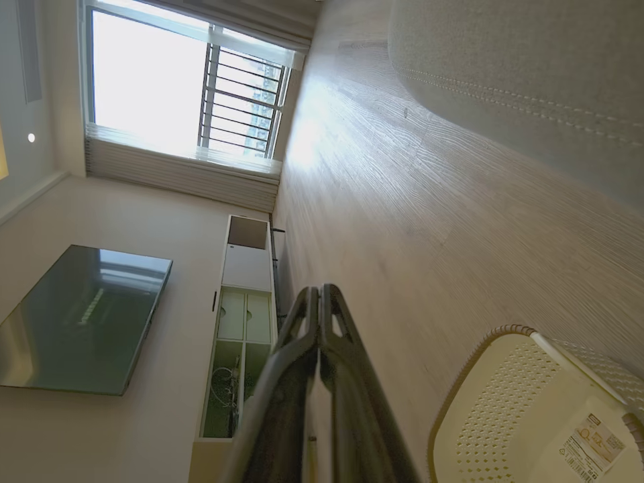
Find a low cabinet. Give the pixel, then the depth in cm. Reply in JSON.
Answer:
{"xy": [241, 315], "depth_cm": 182.1}

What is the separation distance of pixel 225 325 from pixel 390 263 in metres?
1.057

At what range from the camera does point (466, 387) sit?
0.455 metres

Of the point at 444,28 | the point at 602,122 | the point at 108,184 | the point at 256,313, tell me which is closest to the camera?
the point at 602,122

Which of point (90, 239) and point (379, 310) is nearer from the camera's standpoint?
point (379, 310)

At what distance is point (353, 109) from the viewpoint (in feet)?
5.235

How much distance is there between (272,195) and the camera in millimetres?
3785

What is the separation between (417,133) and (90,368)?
188.5 cm

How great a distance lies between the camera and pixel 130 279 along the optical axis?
2288 millimetres

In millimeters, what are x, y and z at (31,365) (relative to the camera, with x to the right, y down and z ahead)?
(-1441, 614, 1591)

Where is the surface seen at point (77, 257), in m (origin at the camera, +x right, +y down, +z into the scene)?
(-1.721, 0.116, 2.296)

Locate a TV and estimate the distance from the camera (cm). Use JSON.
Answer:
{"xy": [70, 322], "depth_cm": 185.3}

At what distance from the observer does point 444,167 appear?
2.753 feet

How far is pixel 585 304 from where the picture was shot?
0.468m

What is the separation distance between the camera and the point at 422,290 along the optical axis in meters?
0.851

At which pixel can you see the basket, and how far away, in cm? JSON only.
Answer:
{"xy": [492, 402], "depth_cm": 46.8}

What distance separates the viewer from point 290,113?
3518mm

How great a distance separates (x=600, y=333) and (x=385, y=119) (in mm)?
984

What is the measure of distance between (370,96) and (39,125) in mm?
3183

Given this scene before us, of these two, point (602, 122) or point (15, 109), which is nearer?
point (602, 122)
